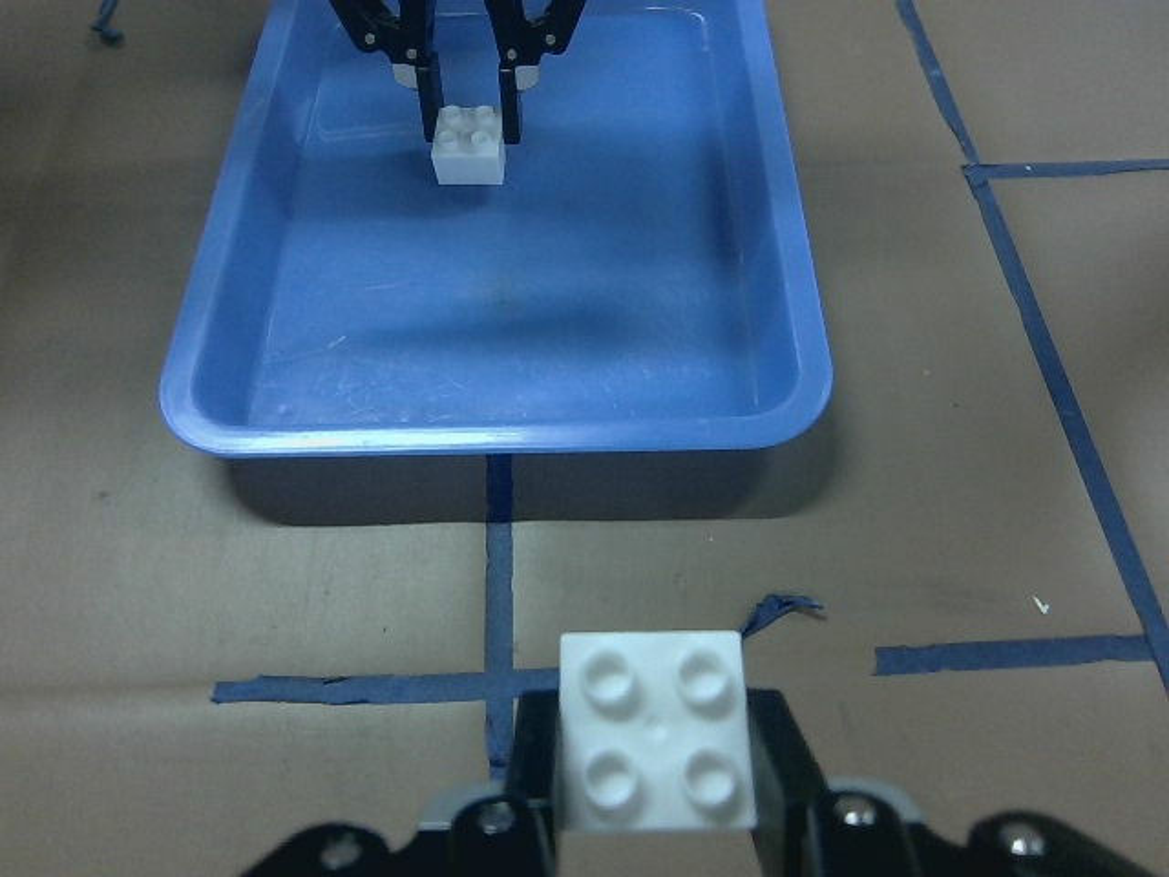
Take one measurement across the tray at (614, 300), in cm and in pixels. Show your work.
Physical size: about 26.4 cm
Edge pixels: (207, 228), (804, 228)
Apparent size = 804 - 207 = 597 px
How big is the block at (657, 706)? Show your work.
Physical size: about 3.1 cm
Edge pixels: (657, 633), (657, 830)
Apparent size = 830 - 633 = 197 px
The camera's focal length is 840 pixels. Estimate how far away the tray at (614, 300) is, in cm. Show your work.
Depth = focal length * physical size / apparent size = 840 * 26.4 / 597 = 37.1 cm
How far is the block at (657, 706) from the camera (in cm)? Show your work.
Depth = focal length * physical size / apparent size = 840 * 3.1 / 197 = 13.2 cm
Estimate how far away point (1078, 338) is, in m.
0.374
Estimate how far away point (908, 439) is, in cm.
34.9
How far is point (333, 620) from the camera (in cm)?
31.6
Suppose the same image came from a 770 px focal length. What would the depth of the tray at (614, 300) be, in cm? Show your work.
Depth = focal length * physical size / apparent size = 770 * 26.4 / 597 = 34.1 cm
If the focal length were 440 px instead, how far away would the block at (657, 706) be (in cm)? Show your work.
Depth = focal length * physical size / apparent size = 440 * 3.1 / 197 = 6.9 cm
